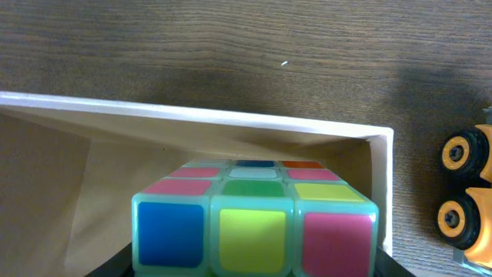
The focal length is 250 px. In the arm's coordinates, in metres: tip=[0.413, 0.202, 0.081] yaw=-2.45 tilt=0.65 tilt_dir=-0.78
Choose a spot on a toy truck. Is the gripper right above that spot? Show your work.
Toy truck: pixel (463, 221)
Going straight down, the gripper lands at: (243, 229)
Offset right in the image ≈ 0.128 m
Offset up in the image ≈ -0.002 m
Image right, in the arm's axes = (cos(yaw), sin(yaw)) = (cos(-2.45), sin(-2.45)) = (-0.770, -0.638)
Image up, in the arm's axes = (-sin(yaw), cos(yaw)) = (0.638, -0.770)
Move = offset right * image right + offset up * image up = 0.128 * (-0.770, -0.638) + (-0.002) * (0.638, -0.770) = (-0.100, -0.080) m
Target = tip + move = (0.413, 0.202) + (-0.100, -0.080) = (0.313, 0.122) m
Distance to move = sqrt((-0.100)^2 + (-0.080)^2) = 0.128 m
Lined up (within 0.02 m)? 0.128 >= 0.02, so no
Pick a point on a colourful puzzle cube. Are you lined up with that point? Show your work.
Colourful puzzle cube: pixel (170, 207)
Going straight down, the gripper lands at: (243, 229)
Offset right in the image ≈ -0.014 m
Offset up in the image ≈ 0.010 m
Image right, in the arm's axes = (cos(yaw), sin(yaw)) = (cos(-2.45), sin(-2.45)) = (-0.770, -0.638)
Image up, in the arm's axes = (-sin(yaw), cos(yaw)) = (0.638, -0.770)
Move = offset right * image right + offset up * image up = -0.014 * (-0.770, -0.638) + 0.010 * (0.638, -0.770) = (0.017, 0.001) m
Target = tip + move = (0.413, 0.202) + (0.017, 0.001) = (0.430, 0.203) m
Distance to move = sqrt(0.017^2 + 0.001^2) = 0.017 m
Lined up (within 0.02 m)? 0.017 < 0.02, so yes
